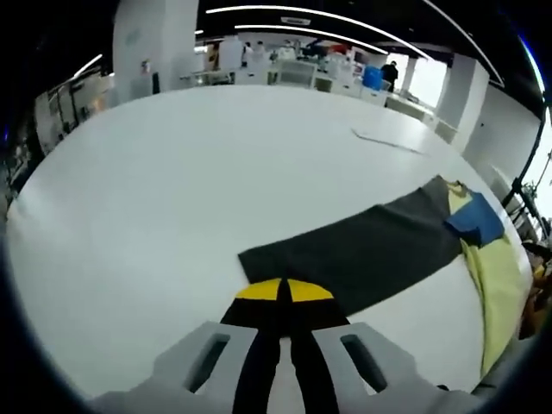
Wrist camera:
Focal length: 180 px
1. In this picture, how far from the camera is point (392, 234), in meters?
0.199 m
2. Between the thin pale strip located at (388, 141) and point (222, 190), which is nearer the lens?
point (222, 190)
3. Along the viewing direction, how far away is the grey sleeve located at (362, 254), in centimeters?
17.8 cm
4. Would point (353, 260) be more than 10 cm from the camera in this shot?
yep
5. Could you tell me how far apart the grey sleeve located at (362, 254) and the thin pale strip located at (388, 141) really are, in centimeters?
38.9 cm
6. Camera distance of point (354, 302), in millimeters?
142 mm
